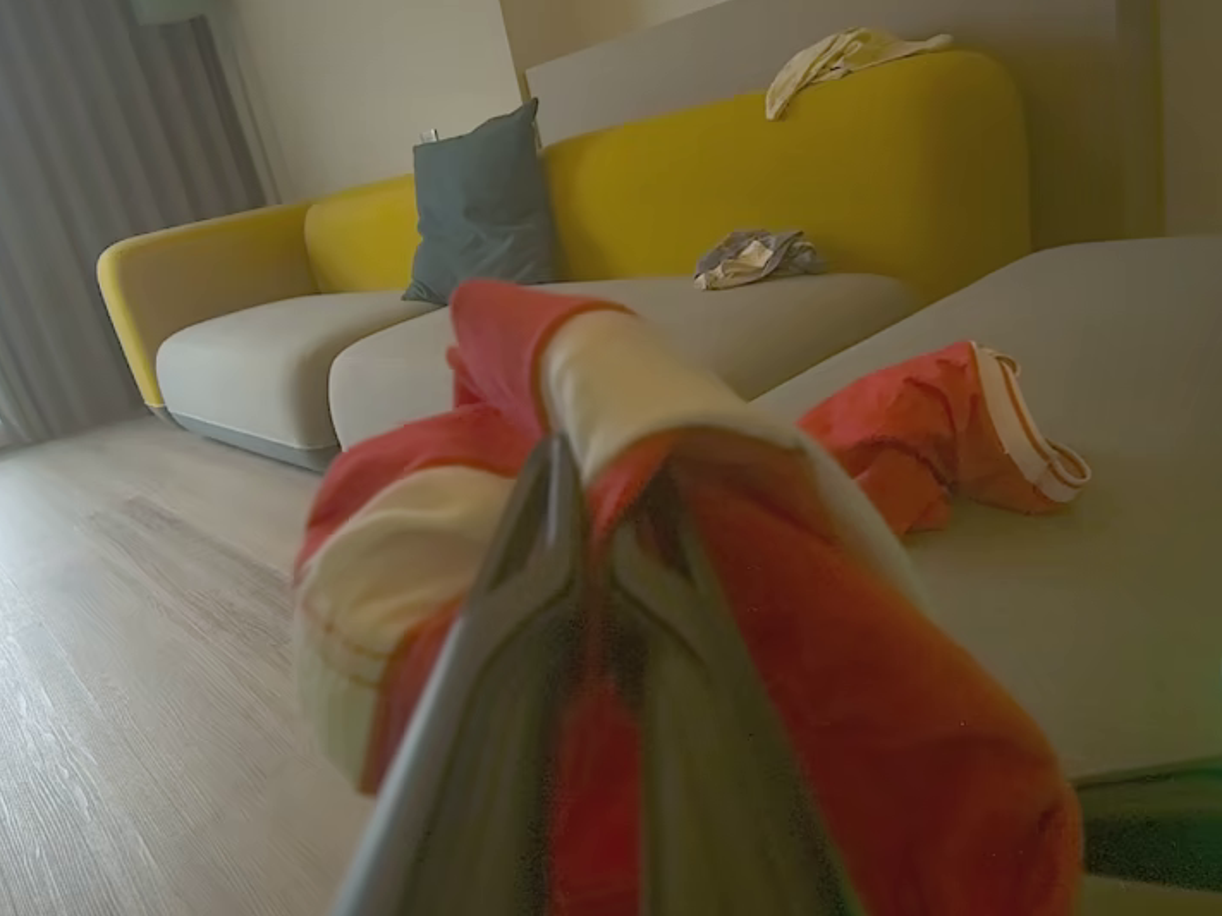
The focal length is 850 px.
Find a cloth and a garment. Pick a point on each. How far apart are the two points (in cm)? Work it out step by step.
Cloth: at (841, 54), depth ~ 145.4 cm
Garment: at (757, 256), depth ~ 134.5 cm
Offset across the image ~ 40.0 cm
Depth offset = 145.4 - 134.5 = 10.9 cm
Total distance = sqrt(offset across the image**2 + depth offset**2) = sqrt(40.0**2 + 10.9**2) = 41.5 cm
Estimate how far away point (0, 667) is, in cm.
141.7
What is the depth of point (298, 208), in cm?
275.2
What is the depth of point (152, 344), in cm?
256.2
